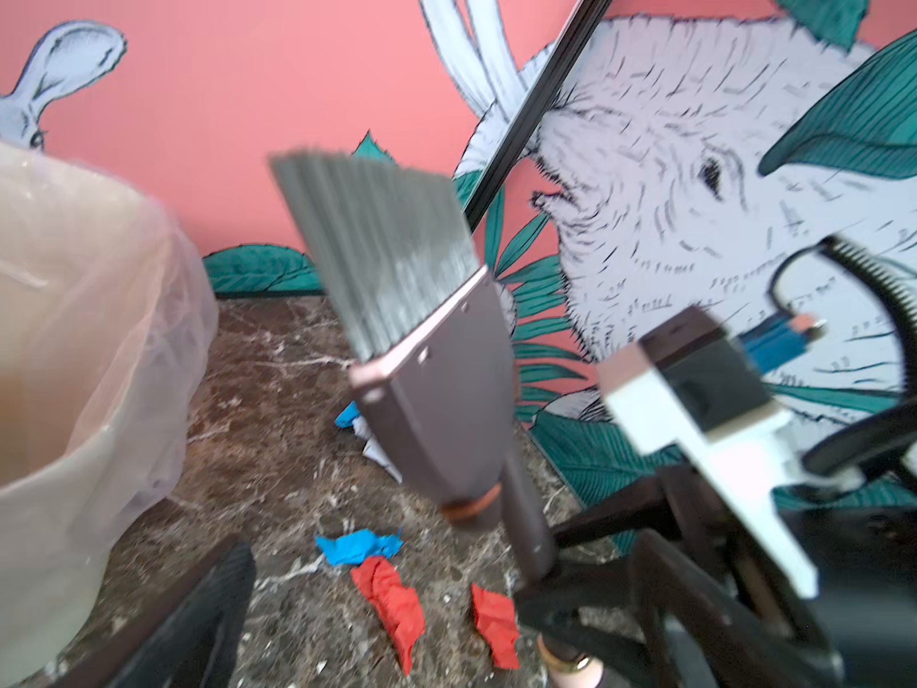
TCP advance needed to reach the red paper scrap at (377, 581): 19.1 cm.
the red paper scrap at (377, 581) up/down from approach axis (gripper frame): Down by 31.0 cm.
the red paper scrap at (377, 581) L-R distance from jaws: Left by 5.9 cm.
